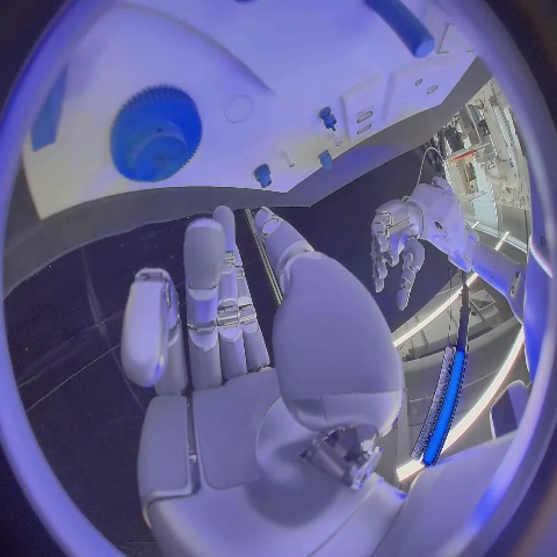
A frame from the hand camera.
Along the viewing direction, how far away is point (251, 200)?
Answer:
31.2cm
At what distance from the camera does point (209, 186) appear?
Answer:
18.3cm
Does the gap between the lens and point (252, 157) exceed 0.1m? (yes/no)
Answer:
yes
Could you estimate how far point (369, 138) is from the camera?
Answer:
23.7cm
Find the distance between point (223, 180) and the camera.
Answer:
18.7cm
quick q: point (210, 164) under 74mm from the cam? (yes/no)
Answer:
no
